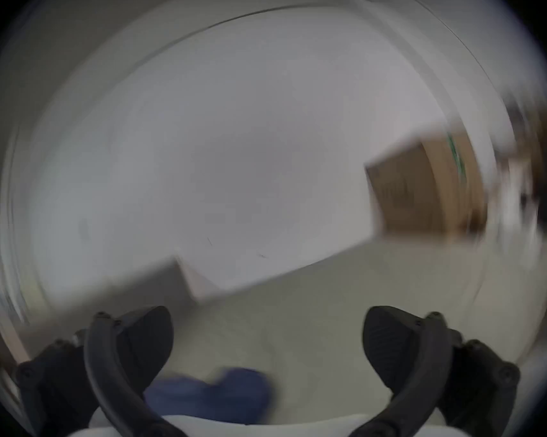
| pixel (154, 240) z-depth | 47.3 inches |
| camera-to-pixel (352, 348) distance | 14.4 inches |
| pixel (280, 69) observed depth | 45.5 inches |
